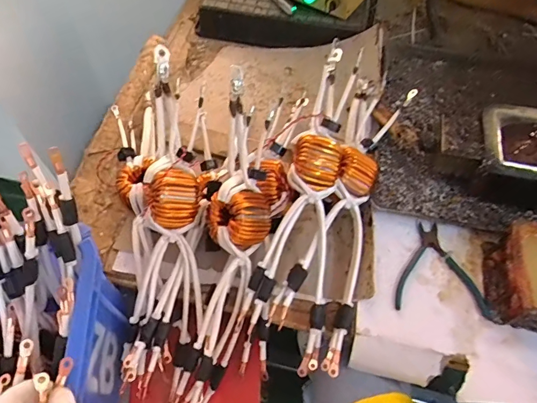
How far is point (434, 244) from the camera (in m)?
0.568
